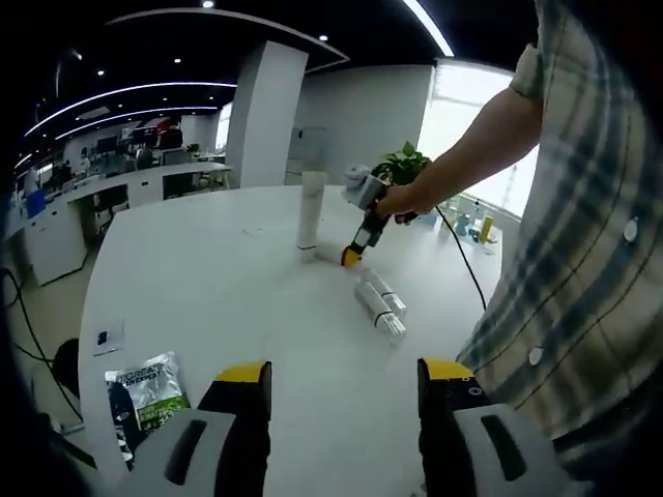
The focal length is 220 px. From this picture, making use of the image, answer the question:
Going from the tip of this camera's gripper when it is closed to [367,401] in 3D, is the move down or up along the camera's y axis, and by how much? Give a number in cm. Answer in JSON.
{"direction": "down", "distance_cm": 10.3}

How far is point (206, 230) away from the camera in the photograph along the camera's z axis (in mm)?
512

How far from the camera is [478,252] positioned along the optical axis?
2.501 feet

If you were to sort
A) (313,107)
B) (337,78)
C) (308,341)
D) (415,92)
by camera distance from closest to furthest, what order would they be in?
1. (308,341)
2. (415,92)
3. (337,78)
4. (313,107)

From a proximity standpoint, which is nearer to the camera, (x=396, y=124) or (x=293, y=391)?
(x=293, y=391)

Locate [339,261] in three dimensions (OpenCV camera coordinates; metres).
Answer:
(-0.005, -0.002, 0.482)

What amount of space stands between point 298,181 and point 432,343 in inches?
140.59

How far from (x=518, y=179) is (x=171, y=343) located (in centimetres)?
274.4

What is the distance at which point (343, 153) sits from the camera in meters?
2.926

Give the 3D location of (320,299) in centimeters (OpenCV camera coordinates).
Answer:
(-3.5, 6.1, 35.5)

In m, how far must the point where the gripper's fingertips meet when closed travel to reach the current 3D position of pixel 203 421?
0.089

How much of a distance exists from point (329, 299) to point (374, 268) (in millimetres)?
163

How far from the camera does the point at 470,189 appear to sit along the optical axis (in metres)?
2.052

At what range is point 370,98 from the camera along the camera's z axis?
2.409 m

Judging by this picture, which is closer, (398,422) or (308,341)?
(398,422)

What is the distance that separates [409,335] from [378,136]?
2865 millimetres

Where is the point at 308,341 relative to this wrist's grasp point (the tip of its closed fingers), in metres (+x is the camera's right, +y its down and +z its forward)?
(-0.041, 0.053, 0.148)

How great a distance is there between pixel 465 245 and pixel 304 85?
4.032 metres

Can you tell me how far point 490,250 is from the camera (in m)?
0.836

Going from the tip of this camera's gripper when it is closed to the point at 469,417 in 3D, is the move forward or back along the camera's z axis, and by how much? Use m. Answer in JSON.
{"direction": "back", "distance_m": 0.072}

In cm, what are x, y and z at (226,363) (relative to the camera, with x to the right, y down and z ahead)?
(-13.5, 11.9, 21.1)

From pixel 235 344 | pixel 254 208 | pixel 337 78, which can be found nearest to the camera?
pixel 235 344

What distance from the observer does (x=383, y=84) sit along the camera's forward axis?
2218 millimetres

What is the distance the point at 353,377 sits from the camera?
0.233 m

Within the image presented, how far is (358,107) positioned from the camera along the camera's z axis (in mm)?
2550

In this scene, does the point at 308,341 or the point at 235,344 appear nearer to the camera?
the point at 235,344

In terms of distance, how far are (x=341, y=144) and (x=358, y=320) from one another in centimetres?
315.6
